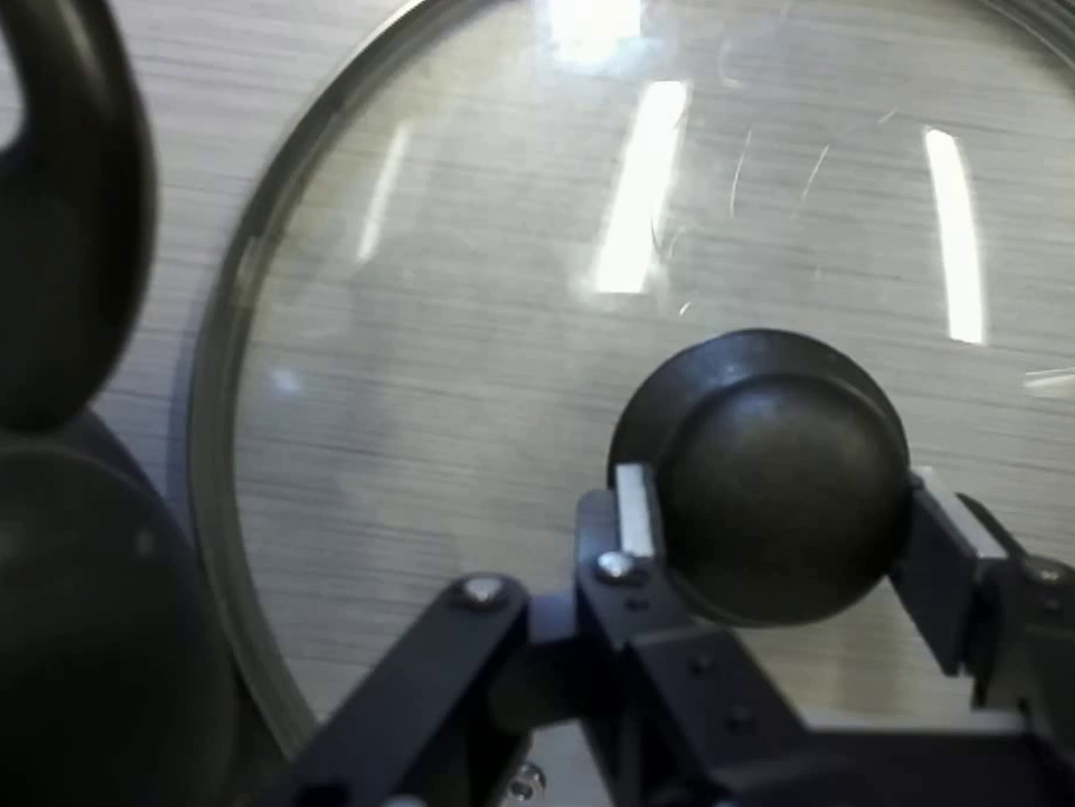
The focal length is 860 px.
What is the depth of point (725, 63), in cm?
20.5
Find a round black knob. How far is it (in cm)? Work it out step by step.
Position in the image: (759, 426)
Opposite edges: (701, 343), (845, 607)
Apparent size = √((845 − 701)² + (607 − 343)²) = 301 px
True size ≈ 5.7 cm
Distance = focal length × true size ÷ apparent size = 860 × 5.7 ÷ 301 = 16.3 cm
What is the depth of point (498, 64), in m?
0.206
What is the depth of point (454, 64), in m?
0.206
